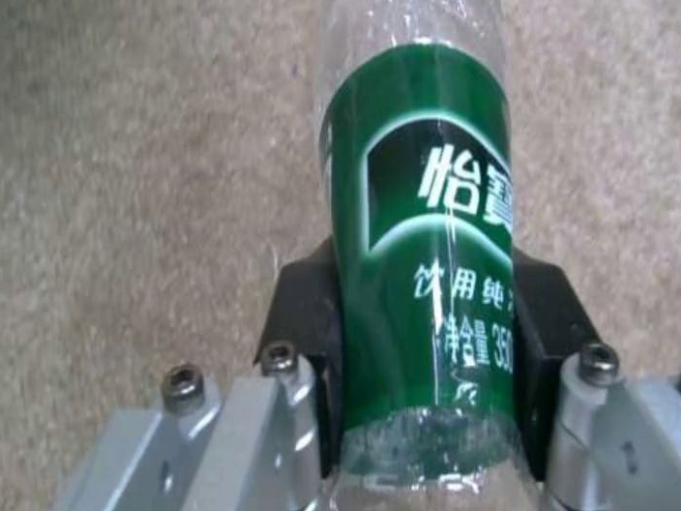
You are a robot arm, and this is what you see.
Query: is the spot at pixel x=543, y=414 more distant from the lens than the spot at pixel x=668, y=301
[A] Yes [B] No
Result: [B] No
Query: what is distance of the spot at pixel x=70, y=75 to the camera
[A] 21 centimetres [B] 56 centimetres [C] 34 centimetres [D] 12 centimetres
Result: [A] 21 centimetres
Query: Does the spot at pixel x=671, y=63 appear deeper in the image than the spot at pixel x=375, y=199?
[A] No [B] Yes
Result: [B] Yes
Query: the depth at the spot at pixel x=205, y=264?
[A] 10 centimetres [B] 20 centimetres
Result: [B] 20 centimetres
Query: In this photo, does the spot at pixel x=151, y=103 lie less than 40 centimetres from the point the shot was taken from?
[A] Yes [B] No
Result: [A] Yes
